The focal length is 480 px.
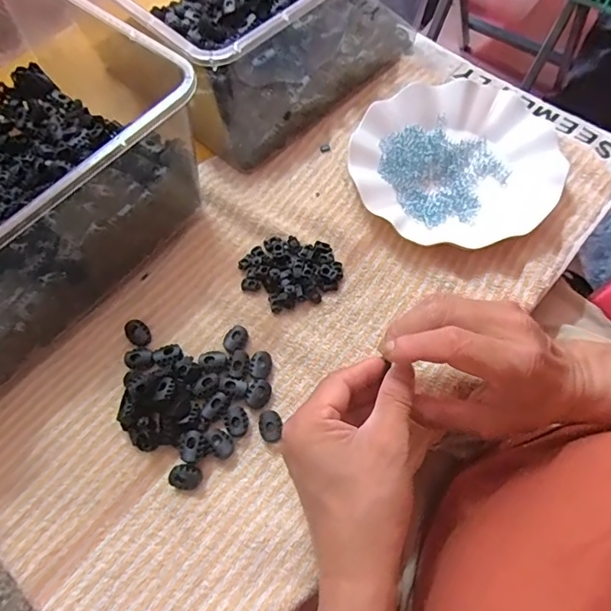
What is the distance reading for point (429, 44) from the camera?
52.3 cm

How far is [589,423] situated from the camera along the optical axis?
1.015 ft

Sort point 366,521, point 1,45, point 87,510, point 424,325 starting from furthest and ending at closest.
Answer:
point 1,45
point 87,510
point 424,325
point 366,521

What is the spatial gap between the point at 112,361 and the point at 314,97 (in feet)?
0.994

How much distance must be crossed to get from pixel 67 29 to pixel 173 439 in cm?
42.0

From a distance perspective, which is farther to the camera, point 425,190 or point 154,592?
point 425,190

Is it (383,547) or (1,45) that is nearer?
(383,547)

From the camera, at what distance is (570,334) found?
41.8cm

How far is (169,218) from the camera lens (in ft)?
1.316

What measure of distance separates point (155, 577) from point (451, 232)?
0.341 metres

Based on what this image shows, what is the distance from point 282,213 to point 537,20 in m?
1.197

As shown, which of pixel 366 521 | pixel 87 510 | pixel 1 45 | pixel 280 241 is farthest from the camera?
pixel 1 45

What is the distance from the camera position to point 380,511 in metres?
0.256

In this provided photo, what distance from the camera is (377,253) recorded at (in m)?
0.414

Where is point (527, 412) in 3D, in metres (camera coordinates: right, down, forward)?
(0.140, 0.068, 0.305)

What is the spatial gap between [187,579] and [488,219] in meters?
0.358

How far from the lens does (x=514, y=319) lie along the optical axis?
290mm

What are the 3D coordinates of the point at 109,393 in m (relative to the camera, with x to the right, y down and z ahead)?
(-0.153, 0.069, 0.377)

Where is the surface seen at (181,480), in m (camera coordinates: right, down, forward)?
(-0.087, 0.123, 0.340)

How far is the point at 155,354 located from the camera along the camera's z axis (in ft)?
1.253

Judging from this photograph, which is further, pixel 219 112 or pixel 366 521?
pixel 219 112

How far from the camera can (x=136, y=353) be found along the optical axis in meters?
0.381

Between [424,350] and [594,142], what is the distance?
326 millimetres
